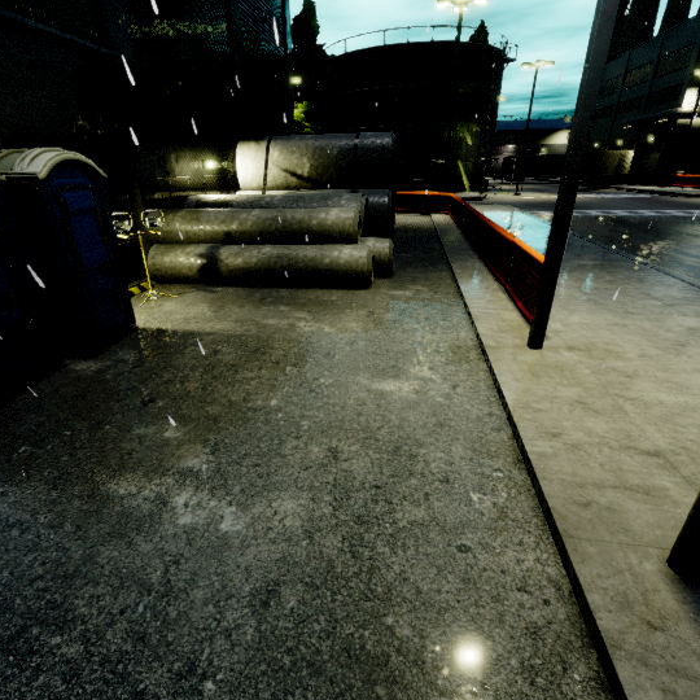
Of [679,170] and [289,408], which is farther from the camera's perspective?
[679,170]

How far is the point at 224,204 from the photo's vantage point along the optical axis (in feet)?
41.1

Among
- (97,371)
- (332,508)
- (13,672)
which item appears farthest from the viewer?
(97,371)

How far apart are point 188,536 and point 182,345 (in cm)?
432

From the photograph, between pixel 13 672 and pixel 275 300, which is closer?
pixel 13 672

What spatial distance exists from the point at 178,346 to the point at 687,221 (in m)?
25.7

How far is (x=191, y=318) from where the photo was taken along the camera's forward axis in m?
8.23

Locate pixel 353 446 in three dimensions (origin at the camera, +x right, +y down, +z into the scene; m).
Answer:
(0.02, 1.03, 4.37)

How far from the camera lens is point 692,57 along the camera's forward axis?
4367cm

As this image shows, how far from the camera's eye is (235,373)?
5.94 metres

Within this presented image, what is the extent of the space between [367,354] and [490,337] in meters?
2.02

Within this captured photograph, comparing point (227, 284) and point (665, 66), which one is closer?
point (227, 284)

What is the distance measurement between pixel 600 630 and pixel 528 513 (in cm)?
109

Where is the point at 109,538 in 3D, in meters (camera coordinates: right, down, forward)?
(-1.96, 1.53, 3.18)

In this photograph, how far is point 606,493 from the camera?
3.58 m

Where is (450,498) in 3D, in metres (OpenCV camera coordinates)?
(0.88, 1.33, 3.69)

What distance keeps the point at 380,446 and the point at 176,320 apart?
18.1ft

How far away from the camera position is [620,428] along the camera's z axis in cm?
449

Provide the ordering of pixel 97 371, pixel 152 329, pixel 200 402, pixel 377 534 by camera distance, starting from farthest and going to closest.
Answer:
pixel 152 329 → pixel 97 371 → pixel 200 402 → pixel 377 534

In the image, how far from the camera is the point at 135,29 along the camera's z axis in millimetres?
10605

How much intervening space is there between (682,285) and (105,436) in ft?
38.1

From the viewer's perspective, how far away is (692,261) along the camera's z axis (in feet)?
43.9

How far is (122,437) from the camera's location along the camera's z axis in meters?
4.46
